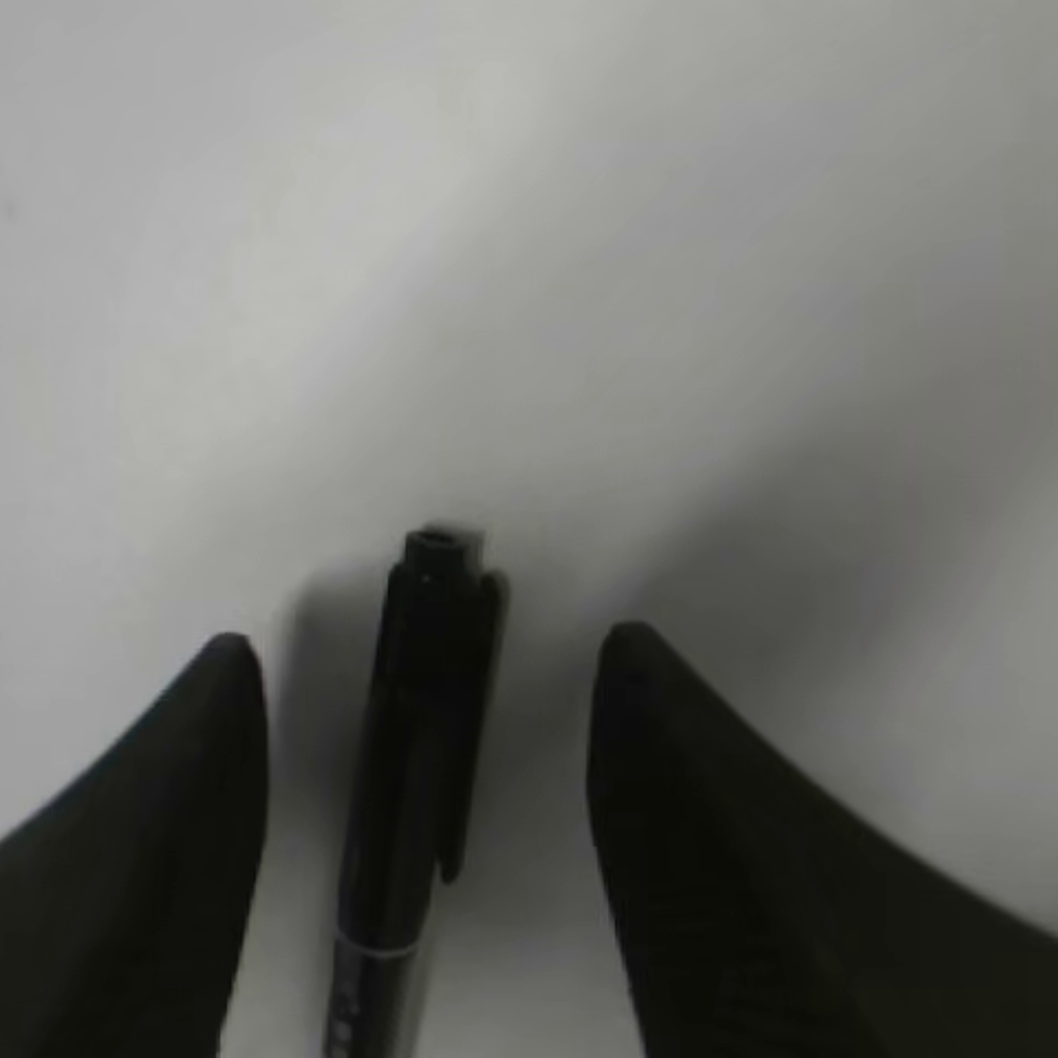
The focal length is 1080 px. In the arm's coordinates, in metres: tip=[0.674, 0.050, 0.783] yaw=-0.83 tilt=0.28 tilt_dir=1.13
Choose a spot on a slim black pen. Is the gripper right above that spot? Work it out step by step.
Slim black pen: pixel (413, 774)
Going straight down, the gripper lands at: (435, 696)
Error right in the picture ≈ -0.003 m
Error up in the picture ≈ -0.009 m
Picture right, in the arm's axes = (cos(yaw), sin(yaw)) = (cos(-0.83), sin(-0.83)) = (0.675, -0.738)
Picture up, in the arm's axes = (-sin(yaw), cos(yaw)) = (0.738, 0.675)
Move = error right × picture right + error up × picture up = -0.003 × (0.675, -0.738) + (-0.009) × (0.738, 0.675) = (-0.009, -0.004) m
Goal = tip + move = (0.674, 0.050) + (-0.009, -0.004) = (0.665, 0.046) m
Distance to move = √((-0.009)² + (-0.004)²) = 0.010 m
Lined up (within 0.02 m)? 0.010 < 0.02, so yes
